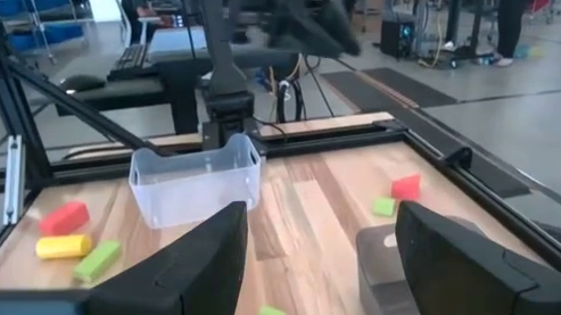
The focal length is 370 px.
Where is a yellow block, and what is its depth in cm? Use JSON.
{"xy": [59, 246], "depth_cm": 49.0}
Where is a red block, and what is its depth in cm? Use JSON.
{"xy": [67, 217], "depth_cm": 54.3}
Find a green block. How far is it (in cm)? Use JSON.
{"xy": [90, 268], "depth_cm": 46.2}
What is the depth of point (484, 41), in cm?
457.6
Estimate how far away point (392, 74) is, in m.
4.284
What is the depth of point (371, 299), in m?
0.377
